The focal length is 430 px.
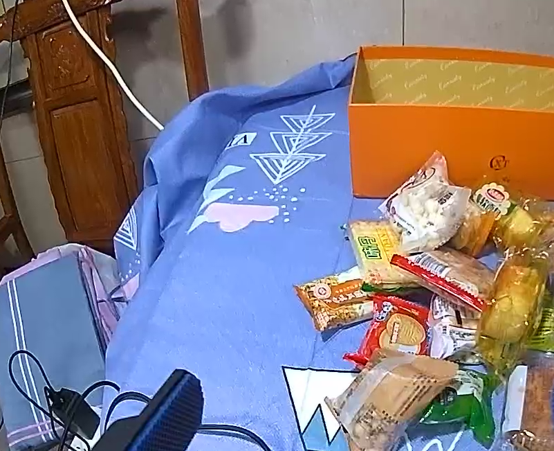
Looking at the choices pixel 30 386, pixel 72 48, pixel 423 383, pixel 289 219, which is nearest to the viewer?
pixel 423 383

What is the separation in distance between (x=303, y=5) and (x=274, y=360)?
592 mm

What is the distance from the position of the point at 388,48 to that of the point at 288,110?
0.671 ft

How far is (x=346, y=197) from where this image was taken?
48.4 cm

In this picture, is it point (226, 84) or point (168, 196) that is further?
point (226, 84)

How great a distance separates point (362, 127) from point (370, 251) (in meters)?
0.131

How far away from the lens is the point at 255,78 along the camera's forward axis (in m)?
0.778

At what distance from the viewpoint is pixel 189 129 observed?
621 millimetres

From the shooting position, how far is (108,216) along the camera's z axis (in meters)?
0.787

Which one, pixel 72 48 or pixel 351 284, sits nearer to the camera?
pixel 351 284

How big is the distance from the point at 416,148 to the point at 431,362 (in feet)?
0.800

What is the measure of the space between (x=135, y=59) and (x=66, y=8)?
21.7cm

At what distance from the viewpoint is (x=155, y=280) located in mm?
511

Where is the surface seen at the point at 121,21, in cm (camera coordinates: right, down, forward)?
(-33.0, -40.1, 74.6)

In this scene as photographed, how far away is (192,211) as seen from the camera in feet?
2.041

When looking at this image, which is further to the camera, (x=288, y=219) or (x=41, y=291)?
(x=41, y=291)

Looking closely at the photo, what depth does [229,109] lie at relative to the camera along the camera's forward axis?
0.665 m

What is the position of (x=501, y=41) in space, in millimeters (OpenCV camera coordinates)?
(369, -330, 618)

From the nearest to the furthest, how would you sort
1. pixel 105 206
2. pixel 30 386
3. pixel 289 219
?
pixel 289 219 < pixel 30 386 < pixel 105 206

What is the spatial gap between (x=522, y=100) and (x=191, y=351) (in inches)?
22.40

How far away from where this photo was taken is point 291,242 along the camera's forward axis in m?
0.443

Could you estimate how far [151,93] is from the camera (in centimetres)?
83.8

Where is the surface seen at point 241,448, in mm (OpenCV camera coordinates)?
(-32, 159, 280)
